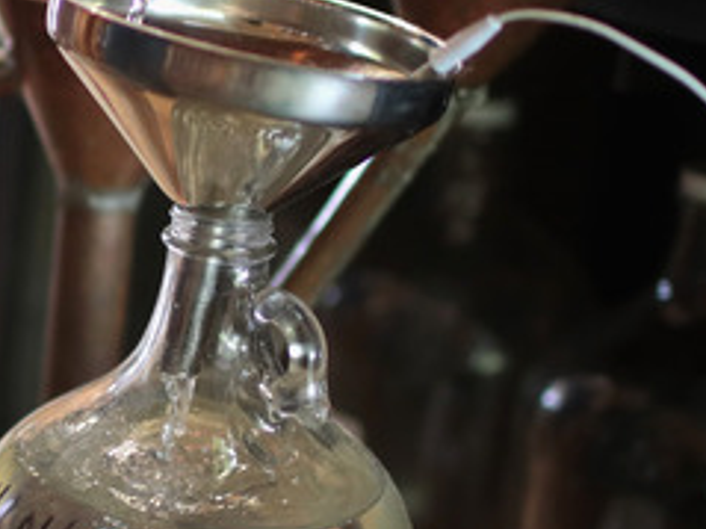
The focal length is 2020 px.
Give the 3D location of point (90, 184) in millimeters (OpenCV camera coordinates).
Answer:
(-111, -34, 849)

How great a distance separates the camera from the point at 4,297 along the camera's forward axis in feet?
3.97

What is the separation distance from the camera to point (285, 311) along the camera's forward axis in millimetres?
696

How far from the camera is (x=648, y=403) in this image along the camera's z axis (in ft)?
3.42

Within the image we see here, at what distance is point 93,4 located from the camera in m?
0.68

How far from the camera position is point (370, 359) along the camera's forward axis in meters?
1.17

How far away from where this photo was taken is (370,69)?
0.70 metres

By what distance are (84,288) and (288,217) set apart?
323 mm

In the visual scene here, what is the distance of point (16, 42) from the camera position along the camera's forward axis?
83 centimetres

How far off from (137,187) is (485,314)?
0.37 metres

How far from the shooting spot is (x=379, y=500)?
70 centimetres

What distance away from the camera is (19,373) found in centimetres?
121

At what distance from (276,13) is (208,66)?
0.13 meters

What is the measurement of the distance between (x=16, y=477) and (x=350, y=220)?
21 cm

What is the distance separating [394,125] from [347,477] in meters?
0.14

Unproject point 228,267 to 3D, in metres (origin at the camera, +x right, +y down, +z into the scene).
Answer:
(-0.04, 0.00, 0.68)

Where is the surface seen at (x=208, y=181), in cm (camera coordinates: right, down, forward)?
(-5, -3, 66)

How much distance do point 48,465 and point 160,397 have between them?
0.15 ft
